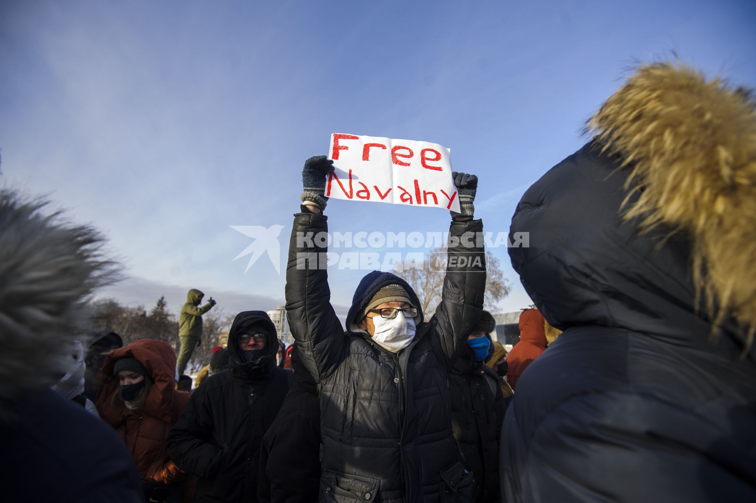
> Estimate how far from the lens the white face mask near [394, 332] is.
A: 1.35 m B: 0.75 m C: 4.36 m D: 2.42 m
A
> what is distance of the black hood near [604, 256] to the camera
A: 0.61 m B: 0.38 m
A
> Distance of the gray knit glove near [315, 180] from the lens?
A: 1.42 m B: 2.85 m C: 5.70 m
A
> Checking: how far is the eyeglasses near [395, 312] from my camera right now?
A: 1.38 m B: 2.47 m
A
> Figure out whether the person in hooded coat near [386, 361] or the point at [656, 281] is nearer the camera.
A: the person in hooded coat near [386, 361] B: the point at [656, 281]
B
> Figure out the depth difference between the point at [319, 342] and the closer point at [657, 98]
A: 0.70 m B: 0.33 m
A
